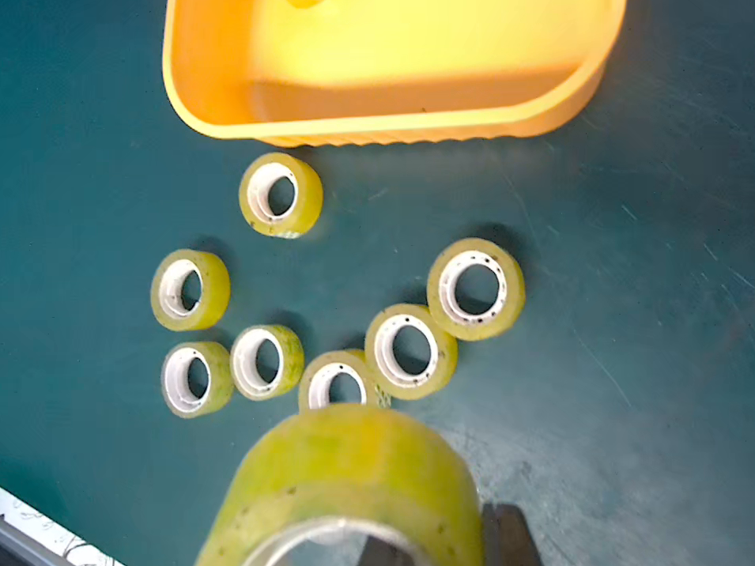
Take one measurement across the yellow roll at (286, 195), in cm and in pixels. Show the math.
Physical span ≈ 5.3 cm
Edge pixels: (239, 188), (322, 201)
Span in pixels = √((322 - 239)² + (201 - 188)²) = 84 px
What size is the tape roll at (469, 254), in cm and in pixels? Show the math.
Physical span ≈ 5.0 cm
Edge pixels: (427, 289), (524, 289)
Span in pixels = 524 - 427 = 97 px
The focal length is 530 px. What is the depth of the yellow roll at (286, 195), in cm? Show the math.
Depth = focal length × physical span / span in pixels = 530 × 5.3 / 84 = 33.4 cm
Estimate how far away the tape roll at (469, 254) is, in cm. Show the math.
Depth = focal length × physical span / span in pixels = 530 × 5.0 / 97 = 27.3 cm
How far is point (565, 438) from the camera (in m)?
0.27
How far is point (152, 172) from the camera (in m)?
0.38
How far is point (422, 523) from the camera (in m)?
0.08
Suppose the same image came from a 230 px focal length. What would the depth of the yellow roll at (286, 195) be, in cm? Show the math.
Depth = focal length × physical span / span in pixels = 230 × 5.3 / 84 = 14.5 cm
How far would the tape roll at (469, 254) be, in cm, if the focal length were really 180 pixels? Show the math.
Depth = focal length × physical span / span in pixels = 180 × 5.0 / 97 = 9.3 cm
